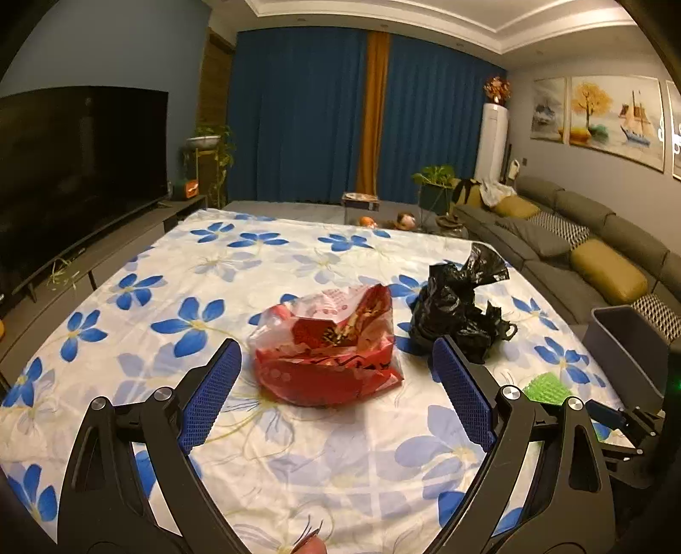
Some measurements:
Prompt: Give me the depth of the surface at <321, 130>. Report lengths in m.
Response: 2.785m.

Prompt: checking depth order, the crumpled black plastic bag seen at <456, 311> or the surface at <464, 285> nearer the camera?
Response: The crumpled black plastic bag seen at <456, 311>.

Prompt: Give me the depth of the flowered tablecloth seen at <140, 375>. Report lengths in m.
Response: 0.180m.

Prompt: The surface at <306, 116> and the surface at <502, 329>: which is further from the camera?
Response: The surface at <306, 116>.

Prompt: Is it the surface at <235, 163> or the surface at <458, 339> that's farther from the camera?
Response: The surface at <235, 163>.

